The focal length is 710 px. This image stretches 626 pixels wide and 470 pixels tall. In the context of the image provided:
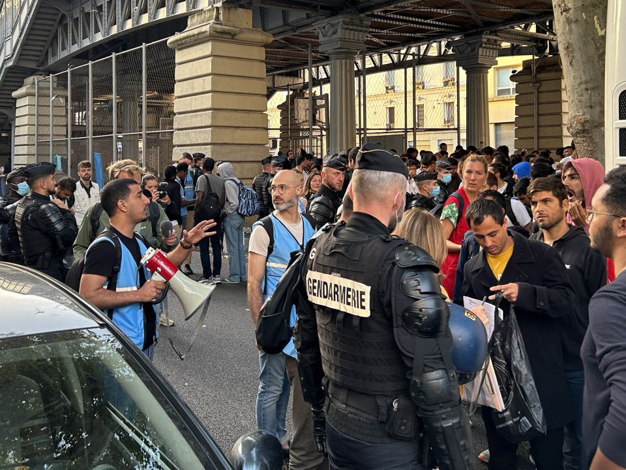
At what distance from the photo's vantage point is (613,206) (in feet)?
7.32

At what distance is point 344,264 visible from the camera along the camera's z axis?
2.64 m

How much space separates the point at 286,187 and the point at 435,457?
232cm

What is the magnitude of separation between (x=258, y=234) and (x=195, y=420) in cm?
221

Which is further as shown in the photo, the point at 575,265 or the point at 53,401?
the point at 575,265

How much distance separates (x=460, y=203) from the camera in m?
5.72

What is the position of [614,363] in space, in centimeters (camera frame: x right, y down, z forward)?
(86, 37, 202)

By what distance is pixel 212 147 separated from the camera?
16132 millimetres

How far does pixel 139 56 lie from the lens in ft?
55.0

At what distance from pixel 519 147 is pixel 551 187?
844 inches

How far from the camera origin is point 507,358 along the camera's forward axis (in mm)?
3532

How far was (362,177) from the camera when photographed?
2.78m

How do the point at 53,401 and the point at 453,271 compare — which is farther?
the point at 453,271

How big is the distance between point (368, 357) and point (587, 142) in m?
4.41

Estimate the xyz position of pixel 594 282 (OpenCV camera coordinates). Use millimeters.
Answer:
(1491, 254, 3751)

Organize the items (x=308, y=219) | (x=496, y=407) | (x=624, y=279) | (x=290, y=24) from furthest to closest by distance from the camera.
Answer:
(x=290, y=24), (x=308, y=219), (x=496, y=407), (x=624, y=279)

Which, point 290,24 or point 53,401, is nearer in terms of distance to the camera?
point 53,401

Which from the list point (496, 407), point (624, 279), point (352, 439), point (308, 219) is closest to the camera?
point (624, 279)

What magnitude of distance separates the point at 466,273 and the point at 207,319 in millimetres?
5027

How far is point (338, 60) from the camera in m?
17.1

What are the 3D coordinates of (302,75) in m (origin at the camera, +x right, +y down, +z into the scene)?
(-0.45, -7.09, 31.78)

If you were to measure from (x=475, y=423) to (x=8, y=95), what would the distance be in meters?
31.4

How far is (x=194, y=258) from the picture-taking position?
13.4m
